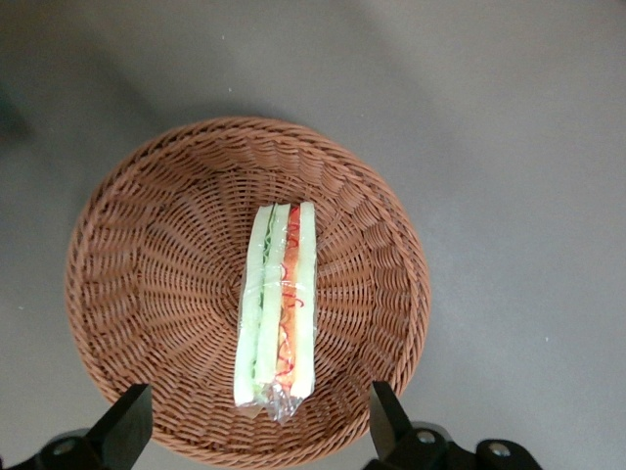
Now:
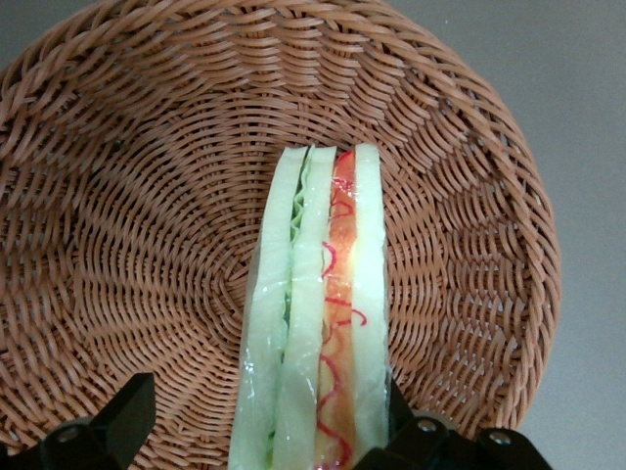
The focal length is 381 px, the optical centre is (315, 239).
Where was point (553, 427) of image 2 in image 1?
[464, 381]
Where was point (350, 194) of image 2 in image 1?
[297, 234]
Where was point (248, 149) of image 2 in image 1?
[239, 206]
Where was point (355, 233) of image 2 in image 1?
[297, 257]
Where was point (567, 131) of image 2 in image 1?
[453, 178]
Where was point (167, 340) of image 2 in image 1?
[197, 326]
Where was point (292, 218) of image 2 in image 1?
[264, 251]
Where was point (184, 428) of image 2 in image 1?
[210, 384]
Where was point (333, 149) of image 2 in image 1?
[288, 206]
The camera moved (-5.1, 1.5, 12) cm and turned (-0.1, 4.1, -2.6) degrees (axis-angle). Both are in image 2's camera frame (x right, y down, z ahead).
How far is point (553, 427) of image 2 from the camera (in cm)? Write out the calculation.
Match in image 1: (464, 381)
Lens distortion: small
With the camera's turn undone = (464, 381) rotated by (0.1, -4.1, 2.6) degrees = (427, 383)
Disparity in x = 427 − 553 = -126 px
Pixels from centre = 427 − 315 = 112 px
Depth = (focal length × move right − pixels from centre × move ahead) / disparity = (381 × (-5.1) − 112 × 12) / (-126) = (-1943.1 − 1344) / (-126) = -3287.1 / (-126) = 26.1 cm
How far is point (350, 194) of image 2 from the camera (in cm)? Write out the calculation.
Match in image 1: (297, 234)
Lens distortion: small
With the camera's turn undone = (297, 234) rotated by (0.1, -4.1, 2.6) degrees = (270, 232)
Disparity in x = 270 − 350 = -80 px
Pixels from centre = 270 − 315 = -45 px
Depth = (focal length × move right − pixels from centre × move ahead) / disparity = (381 × (-5.1) − (-45) × 12) / (-80) = (-1943.1 − (-540)) / (-80) = -1403.1 / (-80) = 17.5 cm
